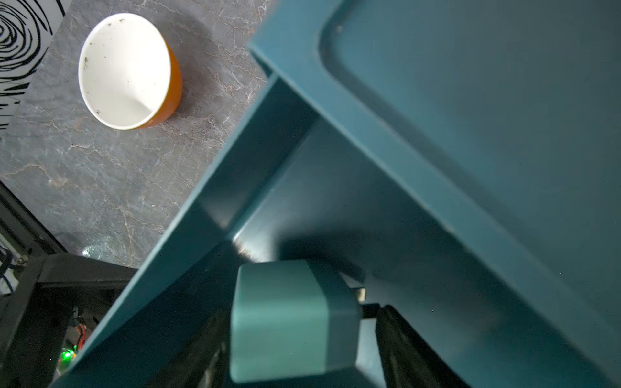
Could you work out how far sideways the hand has to go to line up with the small teal cube plug @ (285, 315)?
Answer: left: 0.6 cm
Teleop check: in the wrist view, should I jog up or down to line up with the small teal cube plug @ (285, 315), and how far?
A: down: 2.4 cm
B: up: 2.4 cm
Answer: B
